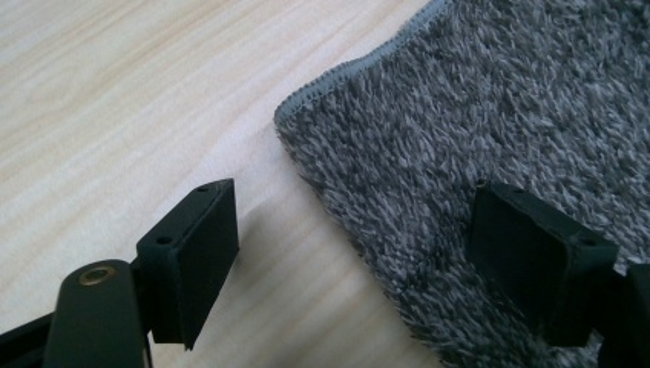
The point at (338, 40) lies at roughly 0.13 meters from the camera.
The point at (63, 19) lies at roughly 0.14 meters from the camera.
The point at (32, 20) lies at roughly 0.14 meters from the camera.
The point at (187, 292) lies at roughly 0.06 meters from the camera.
The point at (630, 204) lies at roughly 0.10 meters from the camera.
